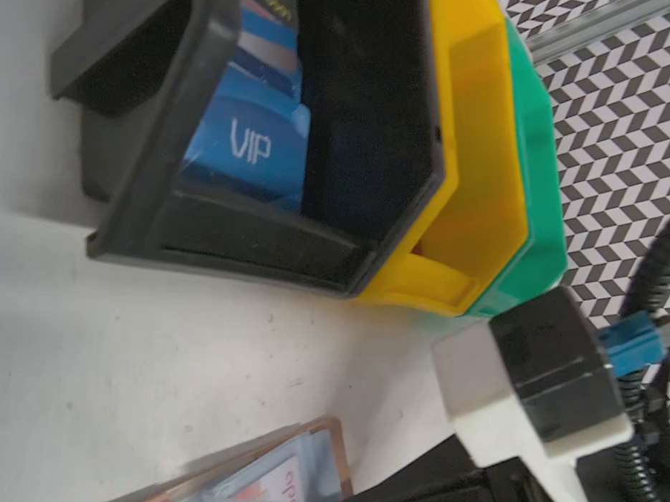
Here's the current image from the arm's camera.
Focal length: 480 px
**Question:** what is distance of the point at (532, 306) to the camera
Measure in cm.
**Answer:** approximately 14.0 cm

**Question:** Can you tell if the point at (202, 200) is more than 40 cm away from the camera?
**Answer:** nope

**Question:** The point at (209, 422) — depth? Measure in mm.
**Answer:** approximately 181 mm

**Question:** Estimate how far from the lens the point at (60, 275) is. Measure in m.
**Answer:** approximately 0.146 m

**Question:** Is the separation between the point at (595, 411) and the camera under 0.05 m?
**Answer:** nope

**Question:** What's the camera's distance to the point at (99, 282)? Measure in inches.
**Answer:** approximately 6.1 in

